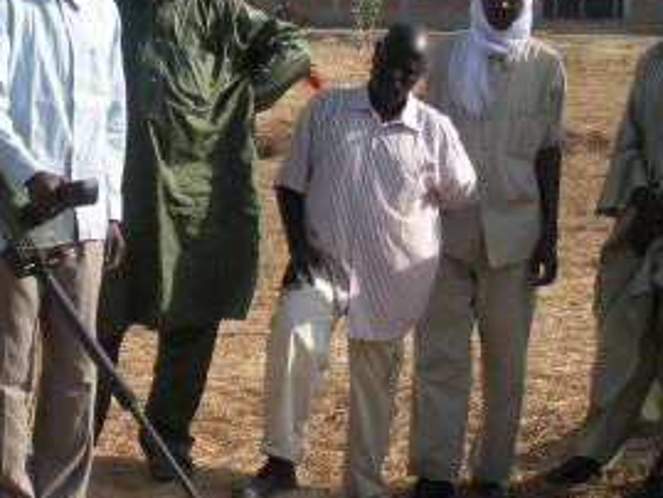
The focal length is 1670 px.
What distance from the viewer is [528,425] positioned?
6.90m

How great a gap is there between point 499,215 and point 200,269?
1034 mm

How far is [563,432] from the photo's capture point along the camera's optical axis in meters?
6.77

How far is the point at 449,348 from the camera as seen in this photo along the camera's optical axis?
579cm

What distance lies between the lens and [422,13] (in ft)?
115

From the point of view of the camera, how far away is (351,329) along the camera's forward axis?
5.44 meters

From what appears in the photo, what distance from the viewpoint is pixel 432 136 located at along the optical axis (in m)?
5.50

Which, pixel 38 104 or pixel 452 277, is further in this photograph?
pixel 452 277

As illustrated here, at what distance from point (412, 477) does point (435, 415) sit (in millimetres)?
462

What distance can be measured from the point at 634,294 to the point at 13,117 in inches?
95.5

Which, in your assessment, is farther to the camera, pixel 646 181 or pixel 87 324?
pixel 646 181

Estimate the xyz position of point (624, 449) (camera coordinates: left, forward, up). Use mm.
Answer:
(-1125, 6537, -774)

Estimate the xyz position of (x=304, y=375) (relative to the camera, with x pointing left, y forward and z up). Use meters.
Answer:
(0.09, 5.40, -0.41)

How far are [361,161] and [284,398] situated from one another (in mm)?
803

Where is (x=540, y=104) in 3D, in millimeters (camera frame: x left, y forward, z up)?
(-715, 5824, 494)

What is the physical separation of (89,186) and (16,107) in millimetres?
486

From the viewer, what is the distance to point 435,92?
596cm

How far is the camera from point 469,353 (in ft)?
19.2

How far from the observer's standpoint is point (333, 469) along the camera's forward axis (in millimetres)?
6259

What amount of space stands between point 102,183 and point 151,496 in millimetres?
1148

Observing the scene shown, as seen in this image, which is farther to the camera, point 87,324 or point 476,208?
point 476,208
